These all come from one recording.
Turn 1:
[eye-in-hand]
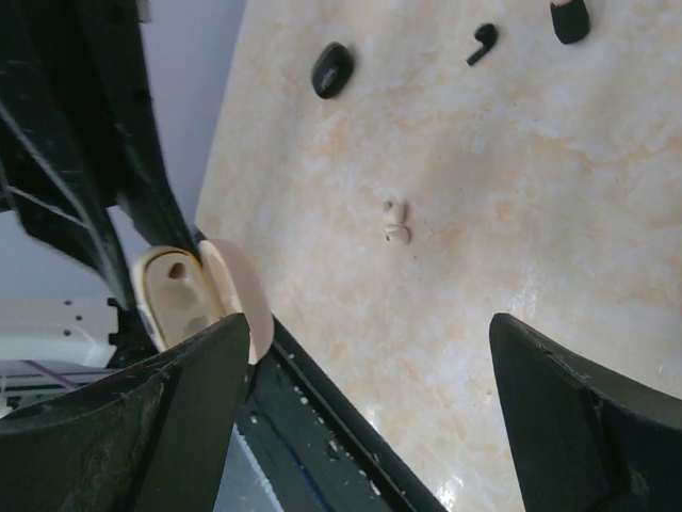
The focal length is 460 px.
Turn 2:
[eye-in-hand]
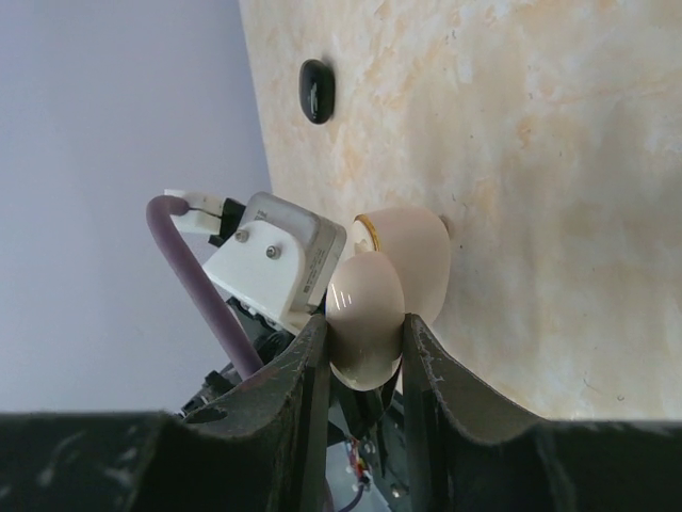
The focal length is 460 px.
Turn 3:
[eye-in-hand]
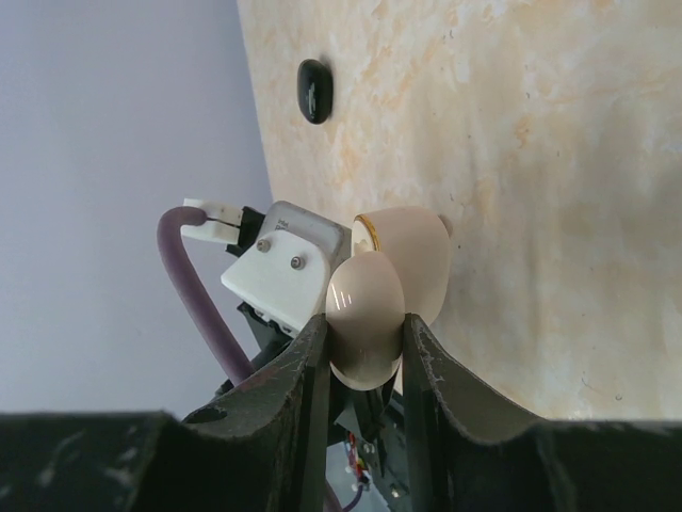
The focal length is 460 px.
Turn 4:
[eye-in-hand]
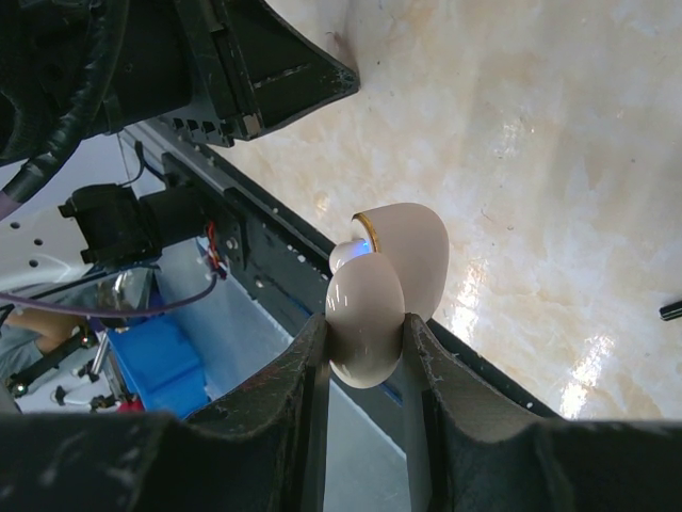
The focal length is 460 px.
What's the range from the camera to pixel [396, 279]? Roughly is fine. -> 0.13 metres, roughly.
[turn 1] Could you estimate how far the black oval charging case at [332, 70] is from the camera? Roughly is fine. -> About 0.46 metres from the camera.
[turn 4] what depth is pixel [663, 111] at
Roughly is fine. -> 0.16 metres from the camera.
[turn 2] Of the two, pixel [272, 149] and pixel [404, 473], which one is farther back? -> That would be pixel [272, 149].
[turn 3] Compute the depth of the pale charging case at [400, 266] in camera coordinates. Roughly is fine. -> I'd estimate 0.14 metres.
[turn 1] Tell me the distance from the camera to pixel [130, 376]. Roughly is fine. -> That's 0.10 metres.
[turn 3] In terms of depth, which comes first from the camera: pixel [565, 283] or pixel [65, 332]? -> Pixel [565, 283], I think.
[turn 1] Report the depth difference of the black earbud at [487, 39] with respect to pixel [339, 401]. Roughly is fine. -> -0.11 metres.
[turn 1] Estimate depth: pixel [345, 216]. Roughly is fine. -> Looks like 0.45 metres.
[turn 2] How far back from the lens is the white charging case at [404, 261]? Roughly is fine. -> About 0.14 metres from the camera.
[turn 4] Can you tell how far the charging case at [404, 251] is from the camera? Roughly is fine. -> Close to 0.14 metres.
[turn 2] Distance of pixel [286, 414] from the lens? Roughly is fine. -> About 0.07 metres.
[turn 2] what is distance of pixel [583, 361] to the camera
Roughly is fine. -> Around 0.20 metres.
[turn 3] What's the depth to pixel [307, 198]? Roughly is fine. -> 0.57 metres.
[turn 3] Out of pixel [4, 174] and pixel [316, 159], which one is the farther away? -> Farther: pixel [4, 174]
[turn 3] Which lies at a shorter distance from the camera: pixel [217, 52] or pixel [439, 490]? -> The nearer one is pixel [439, 490].
